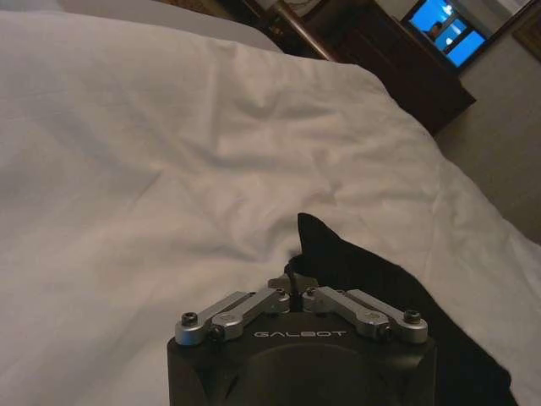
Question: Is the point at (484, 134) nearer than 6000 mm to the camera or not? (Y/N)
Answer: Y

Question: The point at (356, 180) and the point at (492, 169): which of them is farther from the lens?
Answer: the point at (492, 169)

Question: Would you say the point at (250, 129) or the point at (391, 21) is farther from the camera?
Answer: the point at (391, 21)

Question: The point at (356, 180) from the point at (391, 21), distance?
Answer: about 2581 mm

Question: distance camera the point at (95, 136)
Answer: about 231 mm

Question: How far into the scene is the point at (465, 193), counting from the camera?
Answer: about 1066 mm

